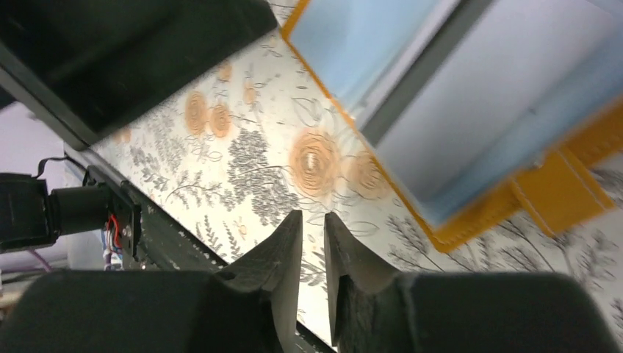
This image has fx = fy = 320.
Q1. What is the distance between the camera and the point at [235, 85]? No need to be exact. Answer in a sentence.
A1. The point at [235, 85] appears at a camera distance of 0.24 meters.

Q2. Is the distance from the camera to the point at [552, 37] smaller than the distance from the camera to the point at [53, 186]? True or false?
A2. True.

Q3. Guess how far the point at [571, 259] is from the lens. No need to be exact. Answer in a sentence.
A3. Seen from the camera, the point at [571, 259] lies at a depth of 0.12 meters.

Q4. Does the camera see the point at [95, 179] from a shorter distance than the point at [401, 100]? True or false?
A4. False.

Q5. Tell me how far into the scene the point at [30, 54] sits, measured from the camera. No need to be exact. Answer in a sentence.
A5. The camera is separated from the point at [30, 54] by 0.10 meters.

